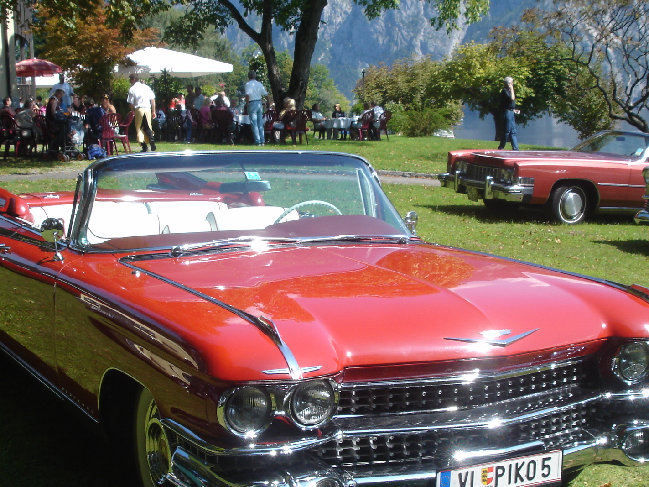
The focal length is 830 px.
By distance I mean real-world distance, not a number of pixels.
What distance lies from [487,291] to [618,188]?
362 inches

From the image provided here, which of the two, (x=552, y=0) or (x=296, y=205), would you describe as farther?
(x=552, y=0)

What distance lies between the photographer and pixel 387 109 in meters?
37.0

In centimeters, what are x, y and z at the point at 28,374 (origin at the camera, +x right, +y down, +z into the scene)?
(-153, 68, 428)

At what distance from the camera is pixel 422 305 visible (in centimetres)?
302

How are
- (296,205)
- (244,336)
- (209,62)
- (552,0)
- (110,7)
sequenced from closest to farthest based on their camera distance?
(244,336), (296,205), (110,7), (552,0), (209,62)

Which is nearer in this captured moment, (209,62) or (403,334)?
(403,334)

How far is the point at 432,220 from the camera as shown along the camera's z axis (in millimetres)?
11614

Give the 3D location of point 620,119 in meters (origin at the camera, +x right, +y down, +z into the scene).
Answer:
(8.75, -3.64, 24.79)

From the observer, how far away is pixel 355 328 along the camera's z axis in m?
2.79

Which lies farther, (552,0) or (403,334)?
(552,0)

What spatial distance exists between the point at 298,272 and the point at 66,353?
108 cm

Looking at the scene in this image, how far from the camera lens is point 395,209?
4.41 metres

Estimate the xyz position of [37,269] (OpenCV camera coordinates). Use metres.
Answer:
(-1.36, 0.12, 3.93)

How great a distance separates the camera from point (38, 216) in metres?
5.60

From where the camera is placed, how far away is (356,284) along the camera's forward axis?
3.25m

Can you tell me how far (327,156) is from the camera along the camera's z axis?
4.56m

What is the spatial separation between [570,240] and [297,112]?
12928mm

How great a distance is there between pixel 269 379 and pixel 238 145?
2043 centimetres

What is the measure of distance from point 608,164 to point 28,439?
959 cm

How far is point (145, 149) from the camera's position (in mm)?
18594

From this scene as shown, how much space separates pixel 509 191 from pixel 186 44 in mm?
21333

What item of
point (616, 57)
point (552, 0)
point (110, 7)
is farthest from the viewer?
point (616, 57)
